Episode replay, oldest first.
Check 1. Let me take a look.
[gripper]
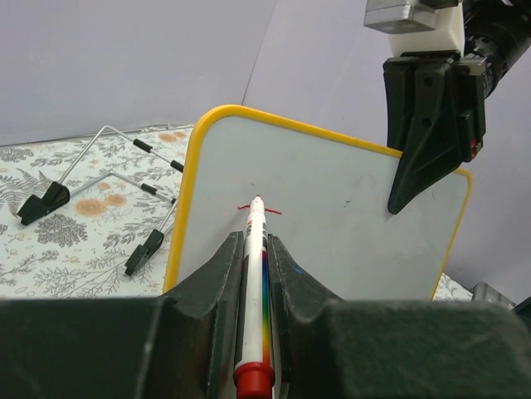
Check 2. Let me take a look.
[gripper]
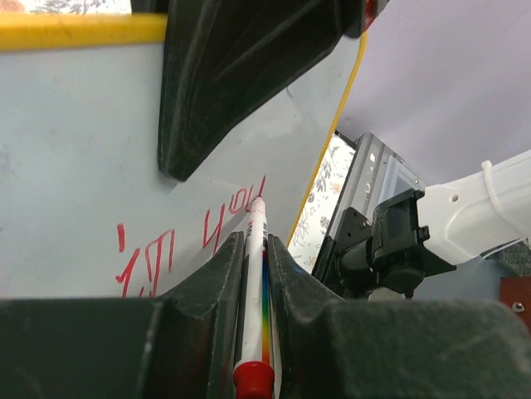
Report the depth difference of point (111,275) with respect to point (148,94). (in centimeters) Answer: roughly 3.2 cm
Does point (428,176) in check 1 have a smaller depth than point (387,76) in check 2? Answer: yes
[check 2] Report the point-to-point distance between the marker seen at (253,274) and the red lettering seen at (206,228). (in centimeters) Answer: roughly 6.3 cm
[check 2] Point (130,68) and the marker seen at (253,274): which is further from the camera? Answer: the marker seen at (253,274)
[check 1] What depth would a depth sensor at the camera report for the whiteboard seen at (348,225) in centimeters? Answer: roughly 26.5 cm
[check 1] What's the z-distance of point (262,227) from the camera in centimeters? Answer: roughly 15.1 cm
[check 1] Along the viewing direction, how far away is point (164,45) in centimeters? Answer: roughly 66.0 cm
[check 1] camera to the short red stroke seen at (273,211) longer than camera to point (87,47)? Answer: no
